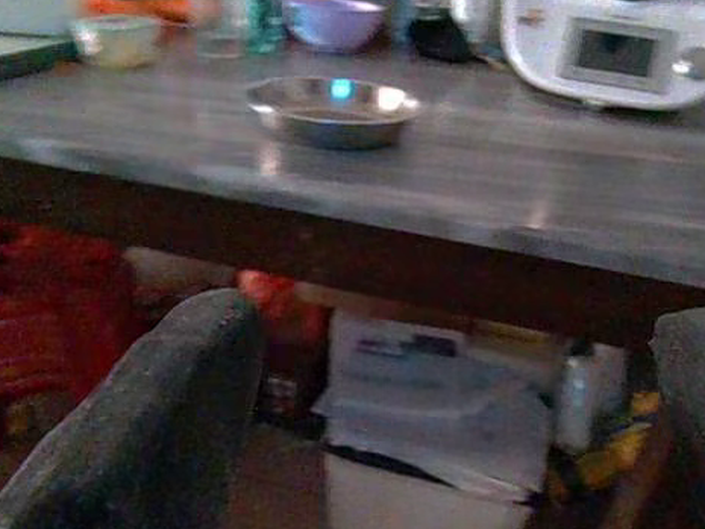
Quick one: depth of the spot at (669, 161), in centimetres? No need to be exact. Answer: About 56 centimetres.
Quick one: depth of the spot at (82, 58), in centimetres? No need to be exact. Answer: About 72 centimetres.
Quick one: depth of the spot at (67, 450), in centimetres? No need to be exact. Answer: About 6 centimetres.
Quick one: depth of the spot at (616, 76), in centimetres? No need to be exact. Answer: About 69 centimetres.
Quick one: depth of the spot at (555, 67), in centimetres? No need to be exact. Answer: About 71 centimetres.
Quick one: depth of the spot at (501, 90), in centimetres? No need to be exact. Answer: About 78 centimetres.
